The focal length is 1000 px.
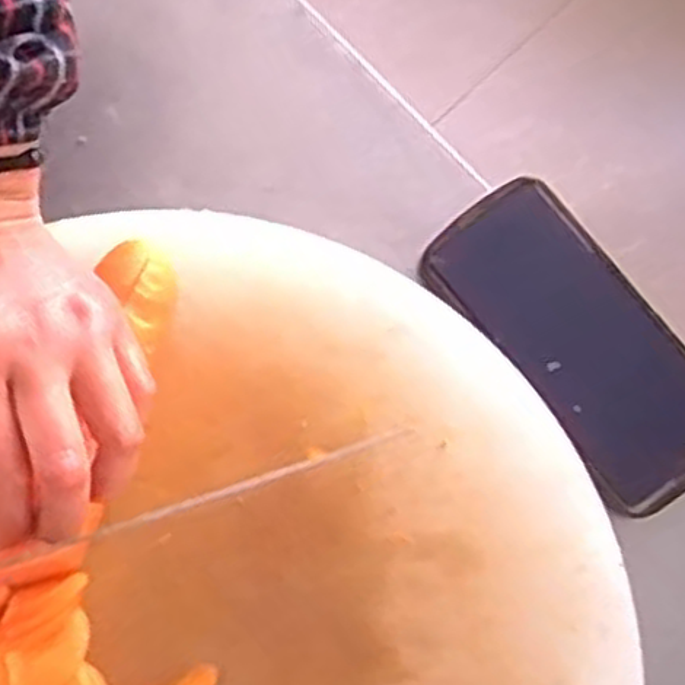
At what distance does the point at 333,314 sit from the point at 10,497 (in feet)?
0.561

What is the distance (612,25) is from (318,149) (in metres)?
1.106

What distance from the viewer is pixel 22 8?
35.3cm

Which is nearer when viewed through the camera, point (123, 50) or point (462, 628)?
point (462, 628)

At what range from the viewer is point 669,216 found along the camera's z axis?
65.05 inches

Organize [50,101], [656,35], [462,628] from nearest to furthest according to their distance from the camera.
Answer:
[50,101]
[462,628]
[656,35]

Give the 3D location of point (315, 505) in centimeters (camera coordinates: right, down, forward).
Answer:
(-1.2, 7.3, 44.6)

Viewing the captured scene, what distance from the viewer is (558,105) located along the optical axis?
4.902 ft

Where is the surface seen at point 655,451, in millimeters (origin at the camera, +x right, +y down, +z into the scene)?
(150, 52, 483)

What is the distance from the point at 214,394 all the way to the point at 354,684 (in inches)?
5.56

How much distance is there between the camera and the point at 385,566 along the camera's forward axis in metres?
0.448

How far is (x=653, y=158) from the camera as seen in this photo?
154.0 cm

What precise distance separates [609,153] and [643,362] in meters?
1.117

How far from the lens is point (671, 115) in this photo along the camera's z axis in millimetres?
1509

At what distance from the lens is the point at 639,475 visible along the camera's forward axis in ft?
1.580

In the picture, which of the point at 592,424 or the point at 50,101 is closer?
the point at 50,101

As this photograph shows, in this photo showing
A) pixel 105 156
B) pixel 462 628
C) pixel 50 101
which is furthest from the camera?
pixel 105 156

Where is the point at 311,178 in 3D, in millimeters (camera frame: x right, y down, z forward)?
(-16, -82, 498)

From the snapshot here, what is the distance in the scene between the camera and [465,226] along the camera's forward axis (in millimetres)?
492

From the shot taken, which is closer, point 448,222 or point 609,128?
point 448,222

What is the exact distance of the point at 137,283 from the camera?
16.63 inches

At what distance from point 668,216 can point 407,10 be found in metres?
0.553

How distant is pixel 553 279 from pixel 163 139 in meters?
0.205
